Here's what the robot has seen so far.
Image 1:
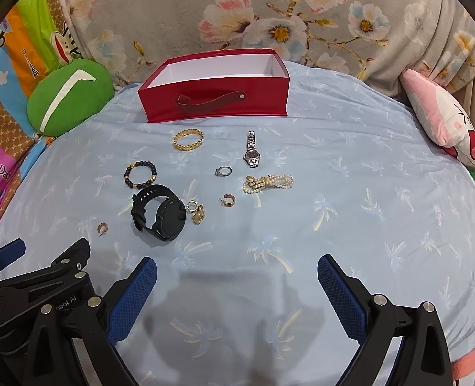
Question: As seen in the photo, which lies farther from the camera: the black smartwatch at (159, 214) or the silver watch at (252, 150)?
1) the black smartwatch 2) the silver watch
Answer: 2

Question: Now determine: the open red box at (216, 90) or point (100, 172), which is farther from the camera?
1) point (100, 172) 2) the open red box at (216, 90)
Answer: 2

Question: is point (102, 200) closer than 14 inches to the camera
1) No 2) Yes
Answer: 2

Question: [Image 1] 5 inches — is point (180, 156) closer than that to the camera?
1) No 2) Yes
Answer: 1

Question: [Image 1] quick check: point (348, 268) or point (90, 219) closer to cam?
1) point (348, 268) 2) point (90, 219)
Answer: 1

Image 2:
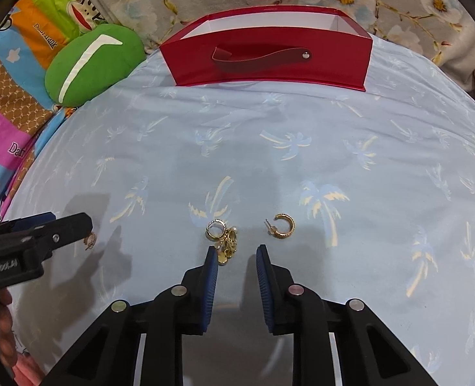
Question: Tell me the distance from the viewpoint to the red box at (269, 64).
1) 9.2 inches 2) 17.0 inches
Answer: 1

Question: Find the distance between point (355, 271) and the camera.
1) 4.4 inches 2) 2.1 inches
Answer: 1

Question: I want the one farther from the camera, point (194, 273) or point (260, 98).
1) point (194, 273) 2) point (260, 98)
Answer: 2

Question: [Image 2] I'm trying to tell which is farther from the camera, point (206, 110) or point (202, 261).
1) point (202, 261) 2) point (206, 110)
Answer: 2

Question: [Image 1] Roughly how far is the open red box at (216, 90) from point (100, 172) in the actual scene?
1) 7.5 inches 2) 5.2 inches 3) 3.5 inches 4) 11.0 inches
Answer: 4

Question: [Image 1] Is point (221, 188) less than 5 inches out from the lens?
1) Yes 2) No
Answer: 2

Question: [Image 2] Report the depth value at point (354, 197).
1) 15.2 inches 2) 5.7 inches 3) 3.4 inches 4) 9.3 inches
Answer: 2

